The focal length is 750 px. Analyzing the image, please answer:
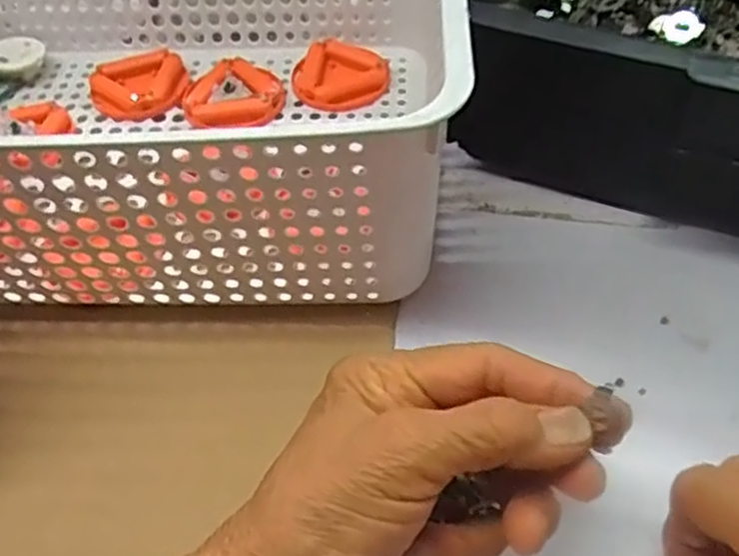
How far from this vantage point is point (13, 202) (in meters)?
0.31

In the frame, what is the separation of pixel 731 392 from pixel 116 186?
0.933 feet

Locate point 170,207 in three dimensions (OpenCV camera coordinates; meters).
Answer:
(-0.084, -0.030, 0.315)

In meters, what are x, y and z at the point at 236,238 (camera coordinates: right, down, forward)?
(-0.060, -0.018, 0.335)

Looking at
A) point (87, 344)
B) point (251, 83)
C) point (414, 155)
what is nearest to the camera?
point (414, 155)

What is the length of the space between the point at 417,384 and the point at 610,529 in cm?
11.5

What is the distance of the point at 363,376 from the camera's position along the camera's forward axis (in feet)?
0.84

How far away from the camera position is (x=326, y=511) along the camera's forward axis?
216 millimetres

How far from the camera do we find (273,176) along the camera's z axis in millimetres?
299

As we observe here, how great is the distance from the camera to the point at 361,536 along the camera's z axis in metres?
0.22

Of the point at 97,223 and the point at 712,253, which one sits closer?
the point at 97,223

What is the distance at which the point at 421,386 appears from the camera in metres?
0.26

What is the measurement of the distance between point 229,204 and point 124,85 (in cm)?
23.3

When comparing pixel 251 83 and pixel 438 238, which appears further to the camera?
pixel 251 83

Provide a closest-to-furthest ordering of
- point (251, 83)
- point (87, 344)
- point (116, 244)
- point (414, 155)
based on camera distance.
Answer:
1. point (414, 155)
2. point (116, 244)
3. point (87, 344)
4. point (251, 83)

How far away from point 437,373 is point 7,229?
0.667 feet

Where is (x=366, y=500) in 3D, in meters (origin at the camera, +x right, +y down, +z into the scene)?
(-0.001, 0.064, 0.215)

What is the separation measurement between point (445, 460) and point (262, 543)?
5.8 cm

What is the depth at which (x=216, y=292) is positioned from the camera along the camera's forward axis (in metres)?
0.37

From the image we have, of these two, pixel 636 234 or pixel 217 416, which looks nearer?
pixel 217 416

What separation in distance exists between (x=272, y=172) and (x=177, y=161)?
3.7cm

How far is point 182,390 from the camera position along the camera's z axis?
35.2cm

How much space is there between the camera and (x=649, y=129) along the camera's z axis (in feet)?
1.34
